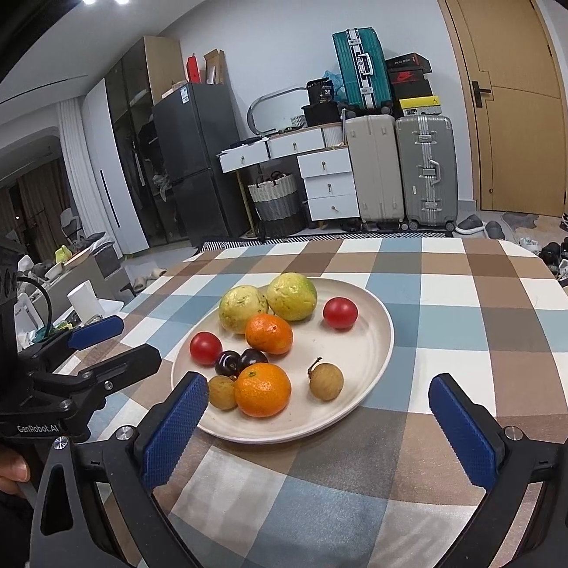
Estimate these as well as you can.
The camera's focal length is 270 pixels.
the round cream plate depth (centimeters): 22.0
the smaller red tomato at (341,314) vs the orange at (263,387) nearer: orange
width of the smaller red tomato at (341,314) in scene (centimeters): 3.2
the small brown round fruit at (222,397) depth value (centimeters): 18.0
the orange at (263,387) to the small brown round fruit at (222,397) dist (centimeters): 3.8
